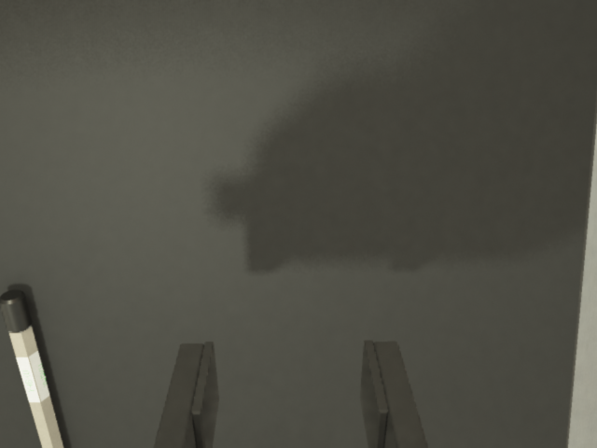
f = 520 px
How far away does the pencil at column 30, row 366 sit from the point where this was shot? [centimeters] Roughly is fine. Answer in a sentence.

The distance between the lens and the pencil at column 30, row 366 is 20 centimeters.

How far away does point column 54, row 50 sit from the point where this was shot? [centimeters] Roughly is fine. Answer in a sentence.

Along the camera's viewing axis, point column 54, row 50 is 16 centimeters out.

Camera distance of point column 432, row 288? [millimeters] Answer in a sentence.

Measured from the camera, point column 432, row 288 is 198 millimeters away.

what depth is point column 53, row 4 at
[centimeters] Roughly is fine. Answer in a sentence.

Seen from the camera, point column 53, row 4 lies at a depth of 15 centimeters.

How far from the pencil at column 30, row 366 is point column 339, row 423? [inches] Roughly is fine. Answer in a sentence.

Measured point to point, point column 339, row 423 and the pencil at column 30, row 366 are 5 inches apart.

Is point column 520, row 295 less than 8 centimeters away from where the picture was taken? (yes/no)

No.

